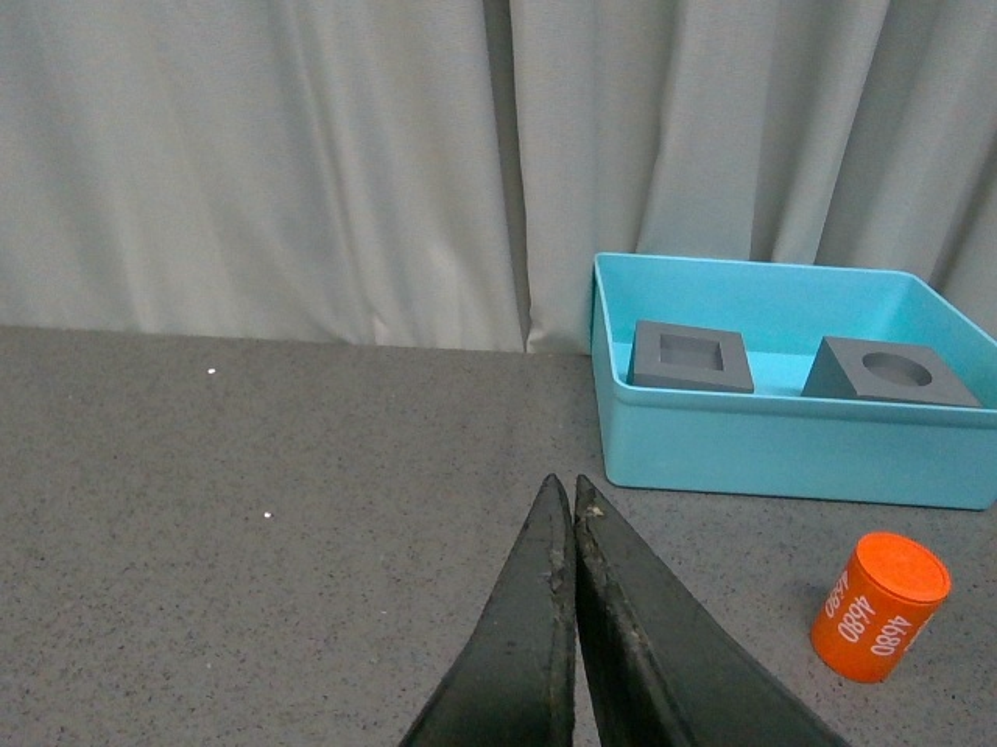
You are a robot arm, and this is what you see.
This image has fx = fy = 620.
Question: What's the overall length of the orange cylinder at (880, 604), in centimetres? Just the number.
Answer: 9.1

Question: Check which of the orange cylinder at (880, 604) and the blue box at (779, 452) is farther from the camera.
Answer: blue box

